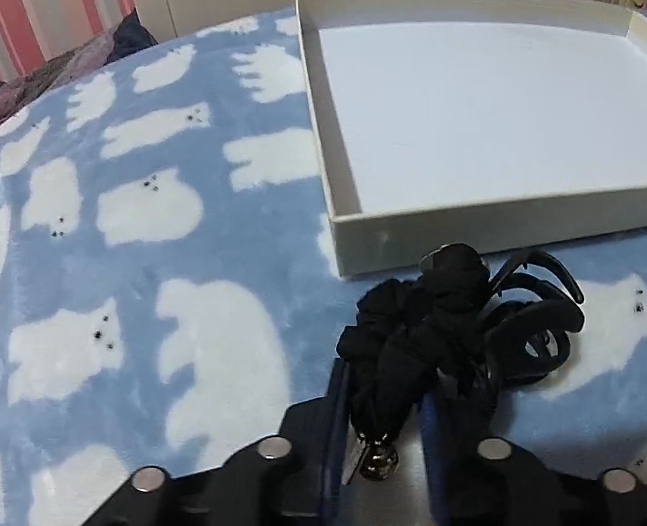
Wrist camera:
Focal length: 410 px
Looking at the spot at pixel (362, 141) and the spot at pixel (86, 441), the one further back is the spot at pixel (362, 141).
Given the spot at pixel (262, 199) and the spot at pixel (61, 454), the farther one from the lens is the spot at pixel (262, 199).
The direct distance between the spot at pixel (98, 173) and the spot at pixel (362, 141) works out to 15.5 cm.
